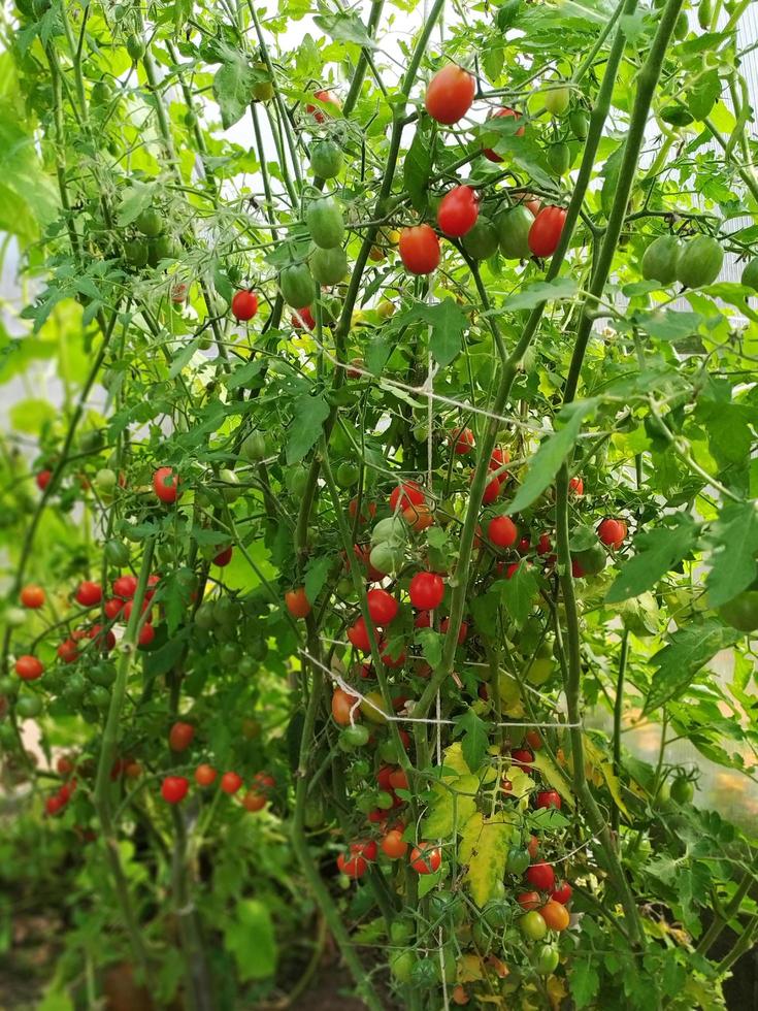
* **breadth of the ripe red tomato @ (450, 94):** 3.0 centimeters
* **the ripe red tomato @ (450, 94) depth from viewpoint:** 84.2 centimeters
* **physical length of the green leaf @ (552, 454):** 8.2 centimeters
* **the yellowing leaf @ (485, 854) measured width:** 3.9 centimeters
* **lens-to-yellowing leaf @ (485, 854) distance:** 103.6 centimeters
